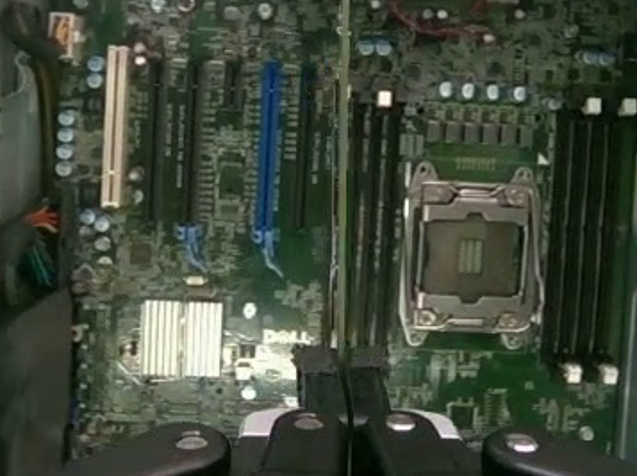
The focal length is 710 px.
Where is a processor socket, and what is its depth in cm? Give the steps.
Pixel: (471, 252)
Opposite edges: (471, 184), (471, 332)
Apparent size = 332 − 184 = 148 px
Actual size ≈ 8.3 cm
Depth = focal length × actual size ÷ apparent size = 710 × 8.3 ÷ 148 = 39.8 cm
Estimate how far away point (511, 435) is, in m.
0.103
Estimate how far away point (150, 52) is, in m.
0.382
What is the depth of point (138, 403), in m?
0.388
